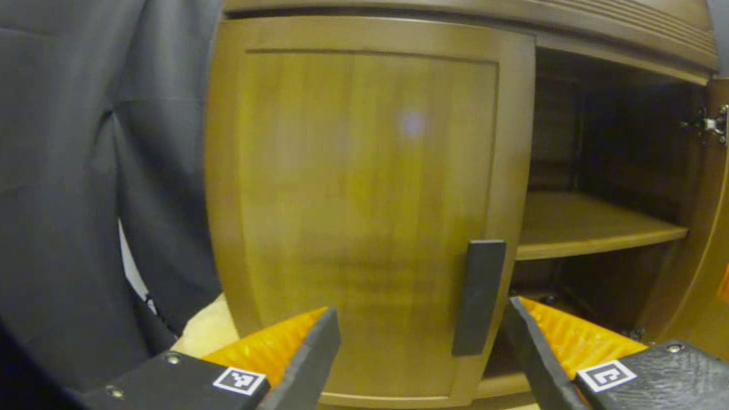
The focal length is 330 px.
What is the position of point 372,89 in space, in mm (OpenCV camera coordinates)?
(5, -102, 238)

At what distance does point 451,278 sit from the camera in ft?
0.949

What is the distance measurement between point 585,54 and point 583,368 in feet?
0.985

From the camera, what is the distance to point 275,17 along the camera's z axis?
0.224m

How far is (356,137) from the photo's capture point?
251mm

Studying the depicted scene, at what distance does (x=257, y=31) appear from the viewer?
0.226 m

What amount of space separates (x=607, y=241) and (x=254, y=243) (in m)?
0.370

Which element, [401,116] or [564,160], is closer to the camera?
[401,116]

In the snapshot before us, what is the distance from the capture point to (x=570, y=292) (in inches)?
24.37

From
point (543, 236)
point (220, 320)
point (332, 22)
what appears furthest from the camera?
point (220, 320)

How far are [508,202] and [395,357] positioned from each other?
236 mm

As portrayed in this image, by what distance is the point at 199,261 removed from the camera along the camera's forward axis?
2.811ft

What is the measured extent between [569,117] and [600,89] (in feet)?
0.355

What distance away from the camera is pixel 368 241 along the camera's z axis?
281 millimetres

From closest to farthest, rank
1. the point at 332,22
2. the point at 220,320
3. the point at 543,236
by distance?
1. the point at 332,22
2. the point at 543,236
3. the point at 220,320

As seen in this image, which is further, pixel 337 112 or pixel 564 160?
pixel 564 160

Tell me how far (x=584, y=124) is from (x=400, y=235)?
0.565 meters

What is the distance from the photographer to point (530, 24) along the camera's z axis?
21.3cm

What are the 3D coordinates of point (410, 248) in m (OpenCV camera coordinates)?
(0.040, 0.044, 0.281)

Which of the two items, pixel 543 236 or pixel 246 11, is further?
pixel 543 236

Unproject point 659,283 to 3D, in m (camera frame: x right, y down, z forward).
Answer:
(0.422, 0.166, 0.316)

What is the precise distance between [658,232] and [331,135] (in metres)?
0.411

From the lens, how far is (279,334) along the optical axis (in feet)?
0.438
